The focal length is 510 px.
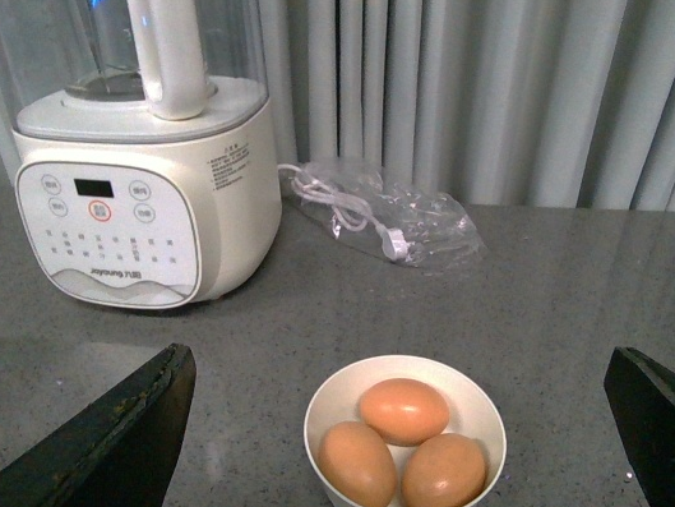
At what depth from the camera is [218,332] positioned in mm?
446

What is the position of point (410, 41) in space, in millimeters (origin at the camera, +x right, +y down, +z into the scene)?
(81, -237, 560)

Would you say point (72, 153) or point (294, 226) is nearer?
point (72, 153)

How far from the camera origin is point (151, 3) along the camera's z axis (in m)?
0.342

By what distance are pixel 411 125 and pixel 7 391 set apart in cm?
48.9

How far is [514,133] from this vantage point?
2.053 feet

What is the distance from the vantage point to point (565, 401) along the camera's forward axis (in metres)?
0.376

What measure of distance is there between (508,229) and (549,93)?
0.178 metres

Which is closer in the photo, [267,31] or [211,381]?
[211,381]

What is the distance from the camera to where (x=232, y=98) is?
0.441 m

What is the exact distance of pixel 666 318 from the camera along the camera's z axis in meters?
0.459

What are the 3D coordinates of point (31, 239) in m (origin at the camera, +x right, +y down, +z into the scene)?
(-0.256, -0.012, 0.427)

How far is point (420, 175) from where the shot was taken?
26.14 inches

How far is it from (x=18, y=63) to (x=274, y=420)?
36.8 cm

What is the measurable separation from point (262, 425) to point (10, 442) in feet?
0.564

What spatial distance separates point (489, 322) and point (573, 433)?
125mm

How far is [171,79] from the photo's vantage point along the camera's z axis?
0.368 m

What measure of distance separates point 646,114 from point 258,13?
467mm

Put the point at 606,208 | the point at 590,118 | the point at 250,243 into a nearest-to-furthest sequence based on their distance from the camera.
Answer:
the point at 250,243, the point at 590,118, the point at 606,208

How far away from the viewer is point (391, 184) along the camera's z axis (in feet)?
2.063

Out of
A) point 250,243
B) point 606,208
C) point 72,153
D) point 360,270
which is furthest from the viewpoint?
point 606,208

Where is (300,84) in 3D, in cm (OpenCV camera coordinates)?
(-4.6, -20.8, 62.5)

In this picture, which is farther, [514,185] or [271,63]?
[514,185]
